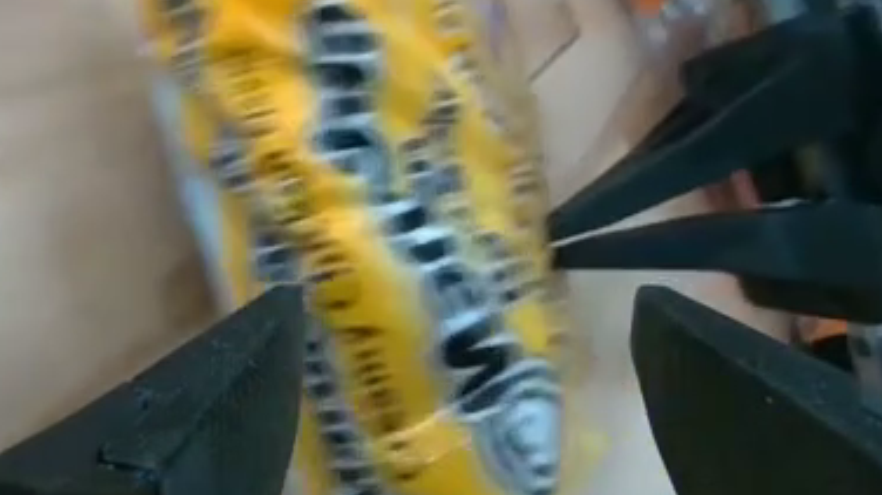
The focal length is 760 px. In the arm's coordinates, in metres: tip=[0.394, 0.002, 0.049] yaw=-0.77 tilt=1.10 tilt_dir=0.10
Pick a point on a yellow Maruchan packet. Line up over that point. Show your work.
Yellow Maruchan packet: pixel (383, 198)
Going straight down, the gripper lands at: (399, 330)
Offset right in the image ~ -0.005 m
Offset up in the image ~ 0.021 m
Image right, in the arm's axes = (cos(yaw), sin(yaw)) = (cos(-0.77), sin(-0.77)) = (0.718, -0.696)
Image up, in the arm's axes = (-sin(yaw), cos(yaw)) = (0.696, 0.718)
Move = offset right * image right + offset up * image up = -0.005 * (0.718, -0.696) + 0.021 * (0.696, 0.718) = (0.011, 0.019) m
Target = tip + move = (0.394, 0.002) + (0.011, 0.019) = (0.405, 0.021) m
Distance to move = sqrt(0.011**2 + 0.019**2) = 0.022 m
Lined up before the move (within 0.02 m)? 0.022 >= 0.02, so no
